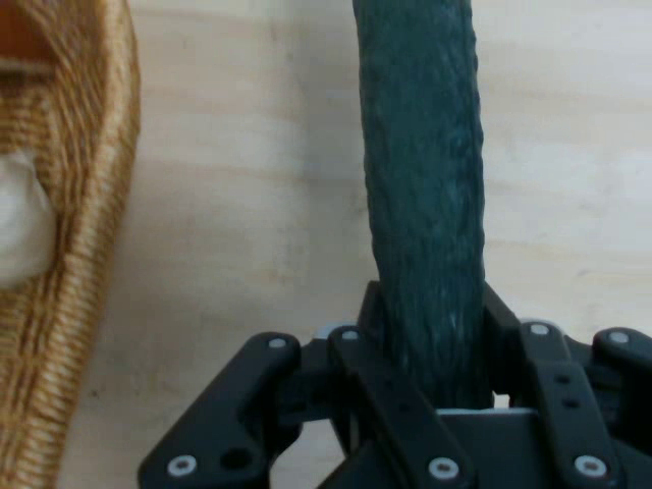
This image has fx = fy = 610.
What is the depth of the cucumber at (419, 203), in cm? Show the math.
Real size ≈ 3.2 cm
Edge pixels: (367, 207), (483, 199)
Size in the image = √((483 − 367)² + (207 − 199)²) = 116 px
Distance from the camera = focal length × real size / size in the image = 610 × 3.2 / 116 = 16.8 cm
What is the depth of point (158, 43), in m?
0.28
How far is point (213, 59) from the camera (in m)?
0.28
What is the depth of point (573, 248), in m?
0.27
